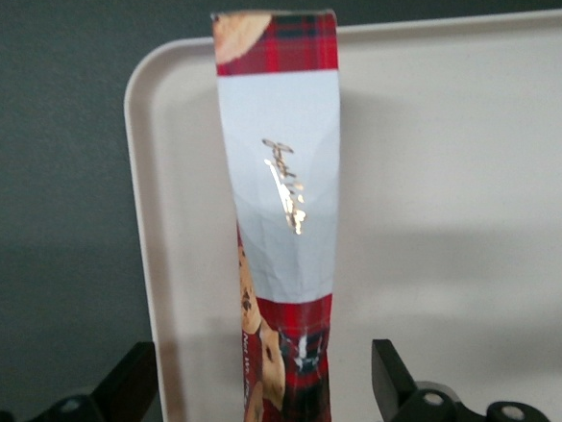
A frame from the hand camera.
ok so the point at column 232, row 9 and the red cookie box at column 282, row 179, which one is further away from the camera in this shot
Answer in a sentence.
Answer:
The point at column 232, row 9 is deeper.
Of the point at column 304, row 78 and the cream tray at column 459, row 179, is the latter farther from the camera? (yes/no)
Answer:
Yes
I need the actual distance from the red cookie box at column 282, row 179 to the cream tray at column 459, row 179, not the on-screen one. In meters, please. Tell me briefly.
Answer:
Looks like 0.14 m.
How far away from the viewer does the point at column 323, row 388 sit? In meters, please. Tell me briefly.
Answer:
0.12 m or so.
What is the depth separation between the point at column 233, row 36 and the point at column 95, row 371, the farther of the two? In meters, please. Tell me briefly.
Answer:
Approximately 0.11 m.
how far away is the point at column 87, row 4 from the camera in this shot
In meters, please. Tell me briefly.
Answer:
Estimated at 0.20 m.
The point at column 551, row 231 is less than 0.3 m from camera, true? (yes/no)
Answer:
Yes
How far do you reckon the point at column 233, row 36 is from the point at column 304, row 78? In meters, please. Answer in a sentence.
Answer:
That's roughly 0.02 m.
